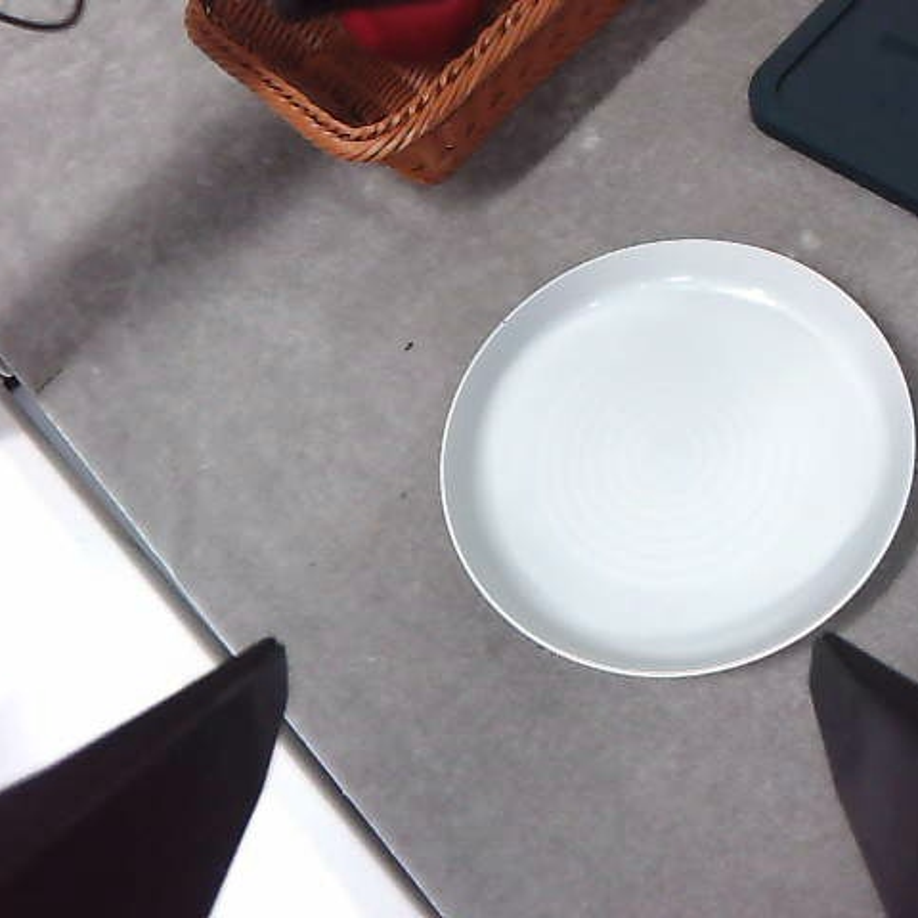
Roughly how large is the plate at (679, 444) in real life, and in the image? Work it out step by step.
Actual size ≈ 18.4 cm
Edges: (440, 459), (913, 459)
Apparent size = 913 - 440 = 473 px
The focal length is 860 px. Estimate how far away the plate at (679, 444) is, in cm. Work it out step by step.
Distance from the camera = focal length * actual size / apparent size = 860 * 18.4 / 473 = 33.5 cm
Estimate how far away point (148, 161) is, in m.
0.520
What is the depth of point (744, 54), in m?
0.426
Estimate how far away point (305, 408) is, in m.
0.417
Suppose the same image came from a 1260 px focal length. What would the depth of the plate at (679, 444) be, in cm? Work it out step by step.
Distance from the camera = focal length * actual size / apparent size = 1260 * 18.4 / 473 = 49.0 cm
